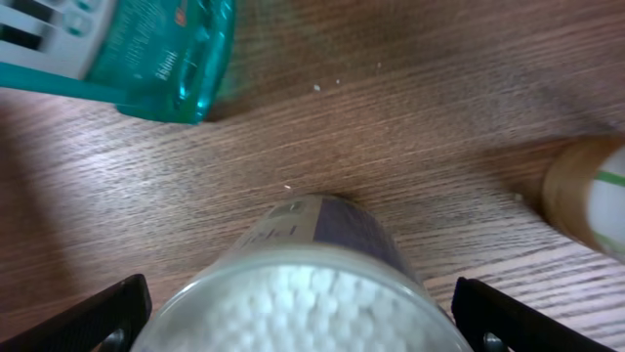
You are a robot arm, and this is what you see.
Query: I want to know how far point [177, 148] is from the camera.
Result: ~14.5 cm
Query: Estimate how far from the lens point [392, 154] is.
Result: ~13.7 cm
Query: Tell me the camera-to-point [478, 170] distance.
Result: ~13.5 cm
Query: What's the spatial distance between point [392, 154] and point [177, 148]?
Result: ~9.7 cm
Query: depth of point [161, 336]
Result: ~6.5 cm
